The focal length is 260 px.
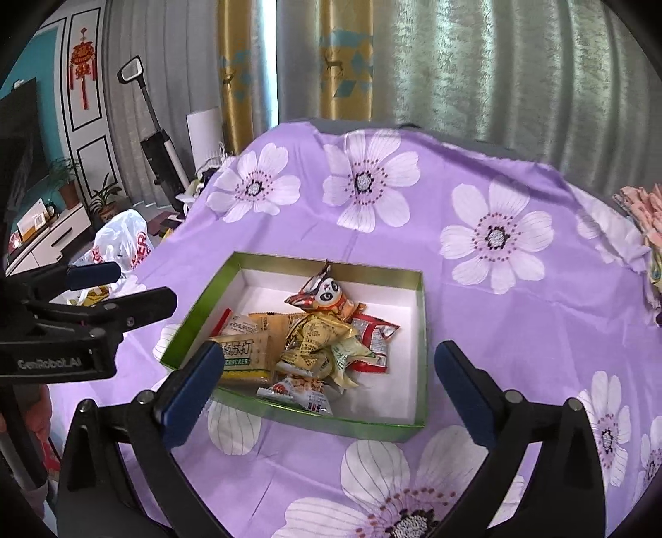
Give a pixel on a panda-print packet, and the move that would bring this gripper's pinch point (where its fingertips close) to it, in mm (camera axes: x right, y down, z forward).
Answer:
(327, 296), offset (-7, -5, 174)

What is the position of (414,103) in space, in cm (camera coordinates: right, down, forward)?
(28.8, -58.3, 71.6)

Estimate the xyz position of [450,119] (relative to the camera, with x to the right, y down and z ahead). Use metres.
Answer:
(0.417, -0.533, 0.710)

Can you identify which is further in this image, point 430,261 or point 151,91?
point 151,91

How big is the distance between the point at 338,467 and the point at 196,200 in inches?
26.23

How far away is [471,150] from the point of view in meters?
0.383

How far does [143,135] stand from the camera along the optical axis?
123.8cm

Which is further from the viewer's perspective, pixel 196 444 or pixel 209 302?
pixel 209 302

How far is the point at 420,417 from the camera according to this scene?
7.17 inches

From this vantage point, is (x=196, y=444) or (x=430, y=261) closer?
(x=196, y=444)

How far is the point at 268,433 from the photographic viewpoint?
0.740ft

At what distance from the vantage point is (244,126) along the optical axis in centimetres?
100.7

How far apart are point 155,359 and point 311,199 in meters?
0.472

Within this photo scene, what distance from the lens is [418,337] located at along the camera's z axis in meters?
0.273

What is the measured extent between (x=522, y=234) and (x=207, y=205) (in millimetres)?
689

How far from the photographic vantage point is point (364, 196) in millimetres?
526

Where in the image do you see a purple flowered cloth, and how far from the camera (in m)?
(476, 290), 0.377 m

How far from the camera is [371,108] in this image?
0.830m

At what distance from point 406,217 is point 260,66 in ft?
2.912
